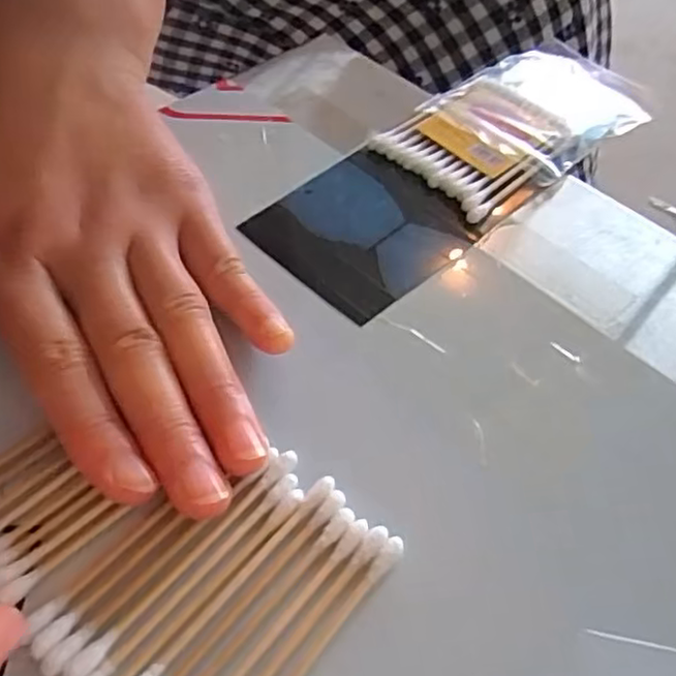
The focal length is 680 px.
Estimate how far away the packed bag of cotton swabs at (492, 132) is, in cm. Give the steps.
Endpoints: (368, 147), (650, 116)
Actual size: about 11.6 cm
Size in pixels = sqrt((650 - 368)^2 + (147 - 116)^2) = 284 px
Distance from the camera = focal length * actual size / size in pixels = 680 * 11.6 / 284 = 27.8 cm
